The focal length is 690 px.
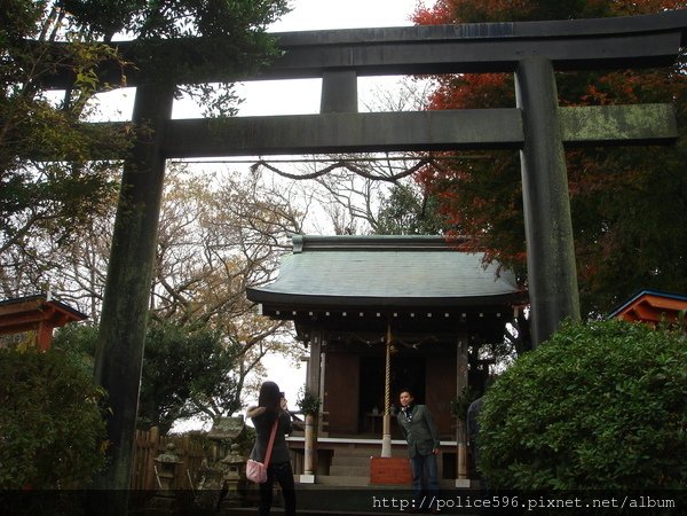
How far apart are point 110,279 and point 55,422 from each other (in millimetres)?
2055

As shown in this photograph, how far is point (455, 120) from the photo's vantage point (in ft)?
23.2

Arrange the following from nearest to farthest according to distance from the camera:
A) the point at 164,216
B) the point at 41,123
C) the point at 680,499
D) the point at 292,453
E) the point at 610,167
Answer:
the point at 680,499 < the point at 41,123 < the point at 610,167 < the point at 292,453 < the point at 164,216

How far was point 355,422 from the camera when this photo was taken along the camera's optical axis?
15.3m

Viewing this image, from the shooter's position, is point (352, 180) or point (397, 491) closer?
point (397, 491)

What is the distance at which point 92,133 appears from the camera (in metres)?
5.86

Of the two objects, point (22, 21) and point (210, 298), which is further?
point (210, 298)

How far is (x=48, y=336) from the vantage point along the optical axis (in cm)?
909

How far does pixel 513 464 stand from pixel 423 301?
28.5ft

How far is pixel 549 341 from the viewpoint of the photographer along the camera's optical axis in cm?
574

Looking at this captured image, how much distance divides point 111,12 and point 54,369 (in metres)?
3.41

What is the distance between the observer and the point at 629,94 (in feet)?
33.4

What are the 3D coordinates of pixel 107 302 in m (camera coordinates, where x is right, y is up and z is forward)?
(-2.36, -0.44, 6.86)

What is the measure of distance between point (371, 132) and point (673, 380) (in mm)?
3854

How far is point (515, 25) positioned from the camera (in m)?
7.16

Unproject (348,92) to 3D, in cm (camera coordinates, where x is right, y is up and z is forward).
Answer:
(5, 175, 727)

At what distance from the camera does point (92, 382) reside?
5.77m

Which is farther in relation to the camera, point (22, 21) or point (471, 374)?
point (471, 374)

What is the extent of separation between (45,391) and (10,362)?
34 cm

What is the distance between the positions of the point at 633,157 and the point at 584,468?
6833 mm

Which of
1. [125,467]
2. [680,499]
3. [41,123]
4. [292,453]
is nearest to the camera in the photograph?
[680,499]

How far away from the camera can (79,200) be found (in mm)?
5910

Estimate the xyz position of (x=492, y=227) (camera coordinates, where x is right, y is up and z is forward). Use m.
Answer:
(2.60, 0.53, 11.97)
